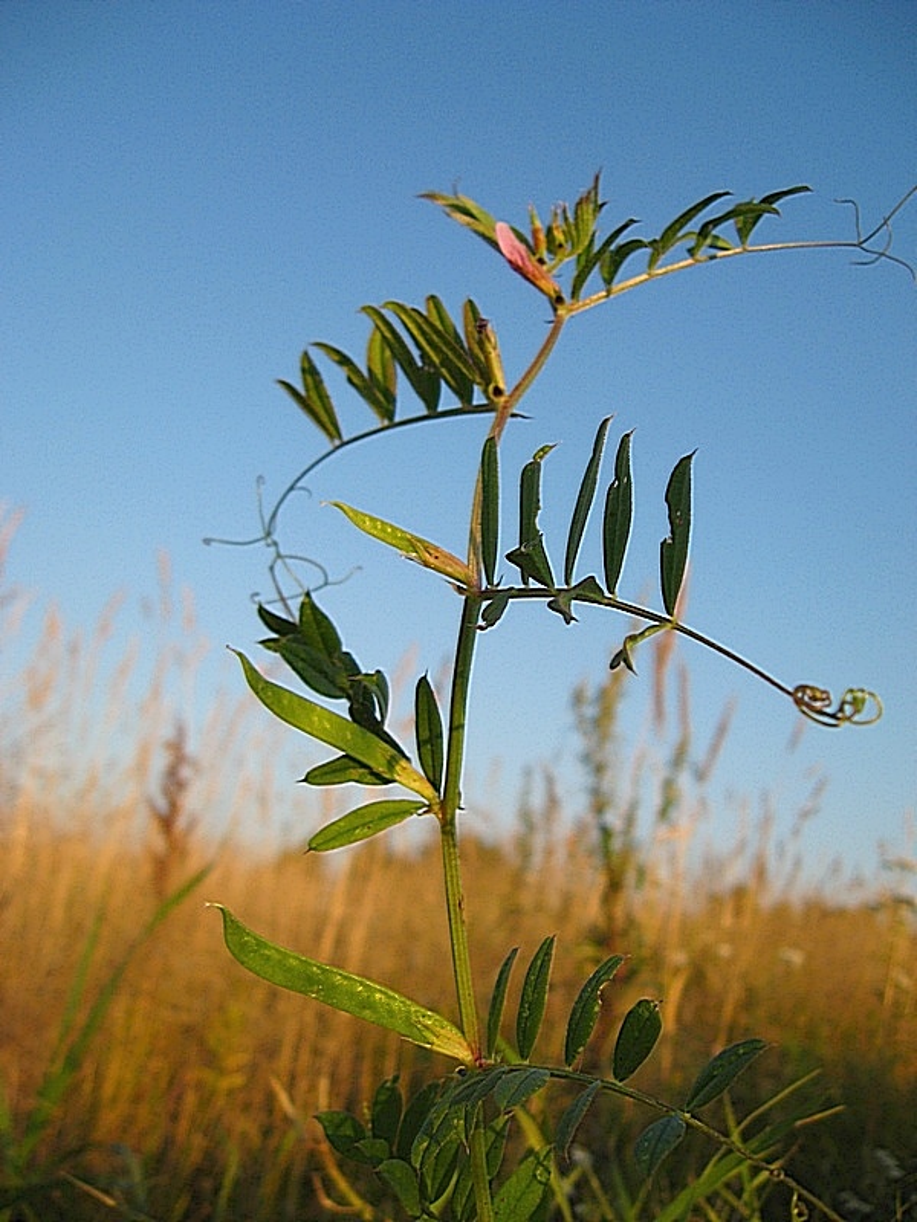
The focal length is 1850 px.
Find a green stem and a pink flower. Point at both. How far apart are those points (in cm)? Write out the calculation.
Green stem: at (454, 885), depth ≈ 28.9 cm
Pink flower: at (526, 263), depth ≈ 31.0 cm
Offset across the image ≈ 10.2 cm
Depth offset = 31.0 - 28.9 = 2.1 cm
Total distance = √(offset across the image² + depth offset²) = √(10.2² + 2.1²) = 10.4 cm
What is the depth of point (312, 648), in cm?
30.5
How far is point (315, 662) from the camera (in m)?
0.30
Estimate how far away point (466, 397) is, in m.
0.33
